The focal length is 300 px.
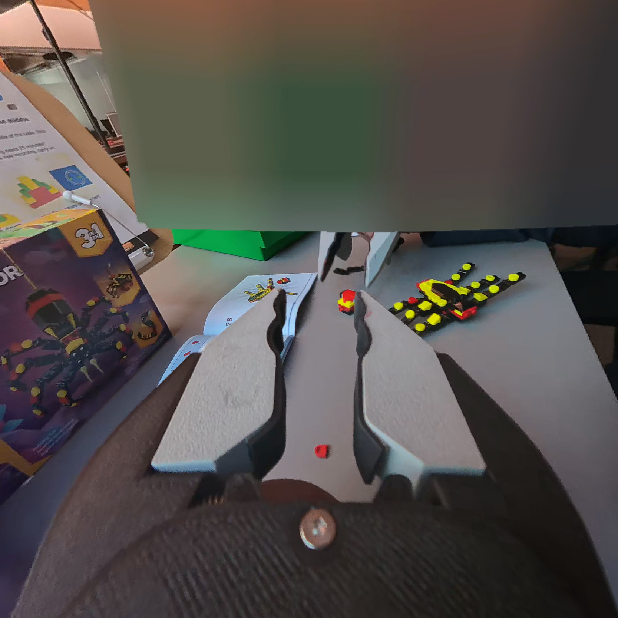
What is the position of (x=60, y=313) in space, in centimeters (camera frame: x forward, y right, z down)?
(23.2, -18.4, 0.4)

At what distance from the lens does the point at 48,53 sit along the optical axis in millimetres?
5025

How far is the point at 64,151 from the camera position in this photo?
0.350m

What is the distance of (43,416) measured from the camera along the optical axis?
0.739 feet

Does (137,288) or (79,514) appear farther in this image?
(137,288)

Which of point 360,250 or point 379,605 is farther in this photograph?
point 360,250

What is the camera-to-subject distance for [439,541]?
0.046m

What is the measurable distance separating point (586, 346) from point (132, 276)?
0.390 m

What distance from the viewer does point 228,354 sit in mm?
93

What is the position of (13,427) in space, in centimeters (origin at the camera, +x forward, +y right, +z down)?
(20.9, -19.9, 8.1)

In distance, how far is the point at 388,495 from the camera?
56 mm

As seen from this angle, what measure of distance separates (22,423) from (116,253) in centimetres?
14.3

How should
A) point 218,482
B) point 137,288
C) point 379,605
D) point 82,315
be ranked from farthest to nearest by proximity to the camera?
point 137,288
point 82,315
point 218,482
point 379,605

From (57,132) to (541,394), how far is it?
530 mm

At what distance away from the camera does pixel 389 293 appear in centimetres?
33.1

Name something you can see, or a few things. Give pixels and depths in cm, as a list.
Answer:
- green bin (235, 243): 46.8 cm

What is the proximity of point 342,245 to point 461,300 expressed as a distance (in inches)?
5.66

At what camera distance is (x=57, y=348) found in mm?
230
